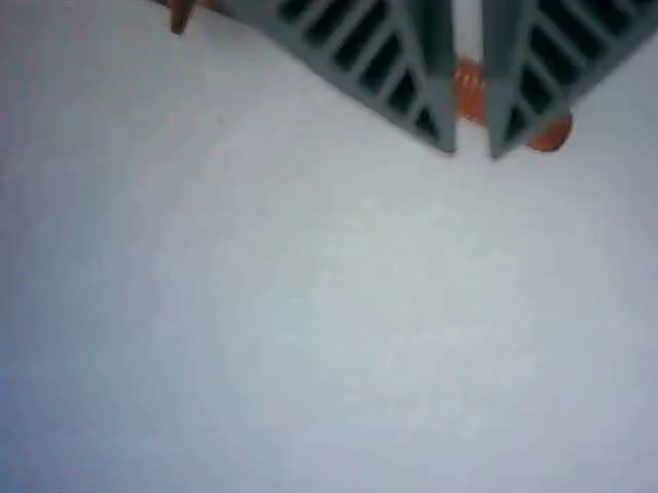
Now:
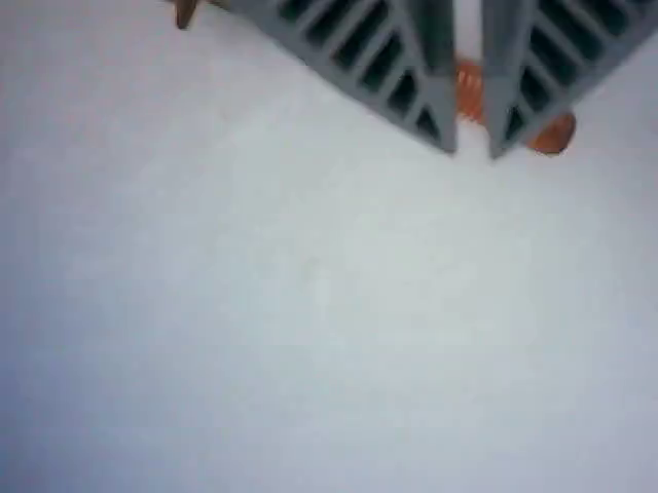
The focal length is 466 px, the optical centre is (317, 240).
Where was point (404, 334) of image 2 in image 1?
[406, 337]
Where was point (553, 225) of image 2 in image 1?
[556, 224]
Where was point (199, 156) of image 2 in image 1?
[196, 161]
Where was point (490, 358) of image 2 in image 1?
[495, 361]
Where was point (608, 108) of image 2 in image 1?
[608, 105]
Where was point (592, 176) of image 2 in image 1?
[594, 173]
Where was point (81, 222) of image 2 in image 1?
[78, 229]
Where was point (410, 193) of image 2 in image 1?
[410, 194]
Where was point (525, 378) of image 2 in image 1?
[531, 380]
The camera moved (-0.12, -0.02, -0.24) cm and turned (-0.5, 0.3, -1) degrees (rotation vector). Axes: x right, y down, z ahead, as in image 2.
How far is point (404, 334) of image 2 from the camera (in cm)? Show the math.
Same point in image 1: (406, 337)
Lens distortion: small
With the camera's turn undone = (406, 337) rotated by (0.5, -0.3, 1) degrees = (402, 334)
Disparity in x = 402 - 404 = -2 px, too small to triangulate
Depth by eye: about 17.4 cm
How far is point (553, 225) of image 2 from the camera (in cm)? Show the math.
Same point in image 1: (556, 224)
Lens distortion: small
With the camera's turn undone = (556, 224) rotated by (0.5, -0.3, 1) degrees = (553, 224)
Disparity in y = 224 - 225 = -1 px, too small to triangulate
Depth by eye: about 19.6 cm
